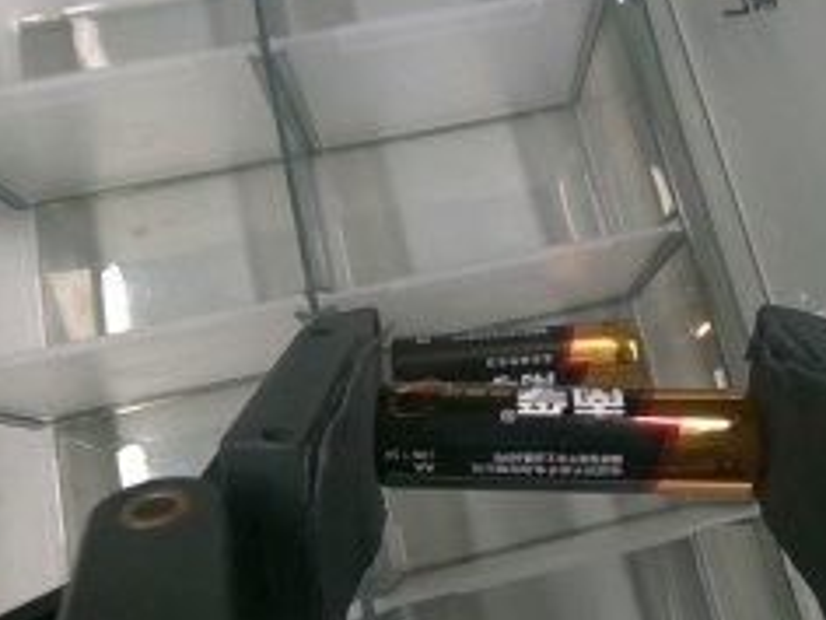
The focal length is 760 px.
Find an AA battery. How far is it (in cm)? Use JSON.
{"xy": [481, 436], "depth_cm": 8.3}
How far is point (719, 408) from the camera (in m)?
0.084
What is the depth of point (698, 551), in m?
0.156
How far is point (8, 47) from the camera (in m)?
0.177
